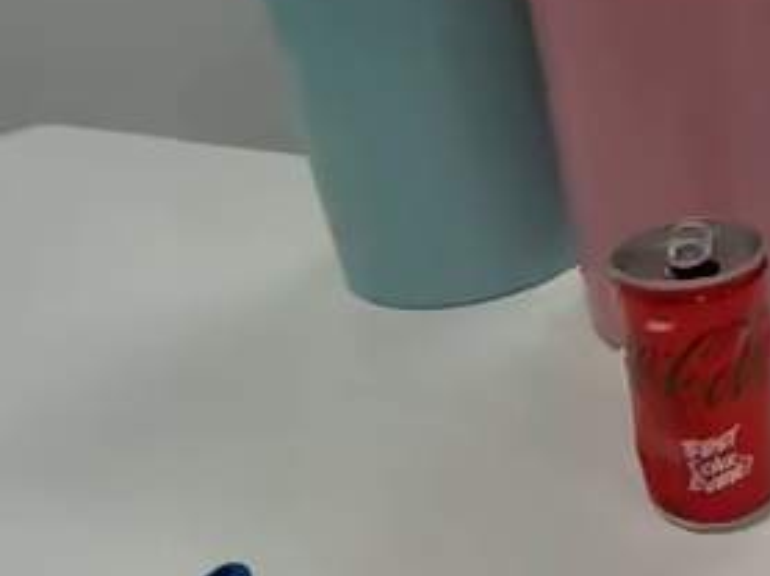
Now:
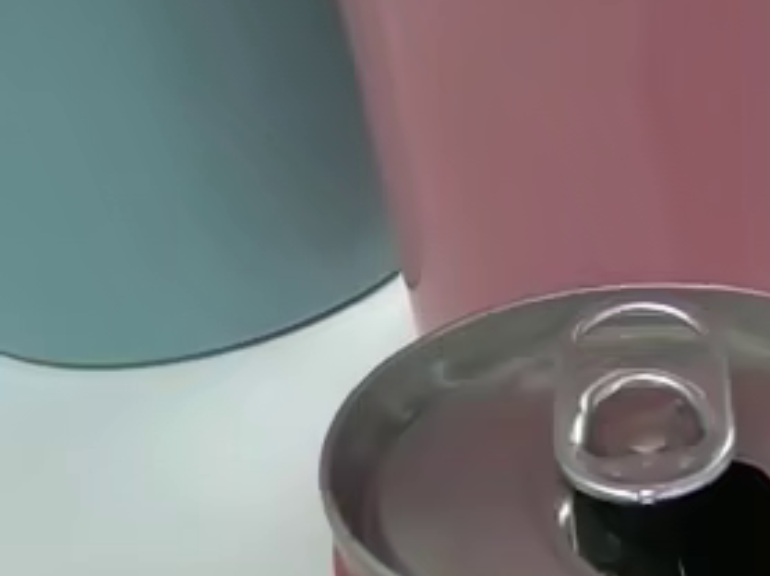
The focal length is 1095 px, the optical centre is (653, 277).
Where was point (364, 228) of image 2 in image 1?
[554, 241]
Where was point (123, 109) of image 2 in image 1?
[452, 181]
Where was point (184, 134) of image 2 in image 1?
[477, 192]
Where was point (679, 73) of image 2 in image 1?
[684, 163]
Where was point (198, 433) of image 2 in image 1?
[479, 332]
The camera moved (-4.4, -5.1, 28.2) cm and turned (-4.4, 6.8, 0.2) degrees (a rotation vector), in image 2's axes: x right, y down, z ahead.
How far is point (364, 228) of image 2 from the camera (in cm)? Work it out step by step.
In image 1: (554, 241)
Lens distortion: small
With the camera's turn undone = (554, 241) rotated by (4.4, -6.8, -0.2) degrees = (420, 156)
Disparity in y = 156 − 228 = -72 px
Pixels from centre = 156 − 277 = -121 px
Depth = (focal length × move down − pixels from centre × move ahead) / disparity = (1095 × (-5.1) − (-121) × 28.2) / (-72) = (-5584.5 − (-3412.2)) / (-72) = -2172.3 / (-72) = 30.2 cm
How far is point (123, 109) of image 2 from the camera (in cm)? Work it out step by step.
In image 1: (452, 181)
Lens distortion: small
With the camera's turn undone = (452, 181) rotated by (4.4, -6.8, -0.2) degrees = (311, 92)
Disparity in x = 311 − 123 = 188 px
Pixels from centre = 311 − 653 = -342 px
Depth = (focal length × move right − pixels from centre × move ahead) / disparity = (1095 × (-4.4) − (-342) × 28.2) / 188 = (-4818 − (-9644.4)) / 188 = 4826.4 / 188 = 25.7 cm
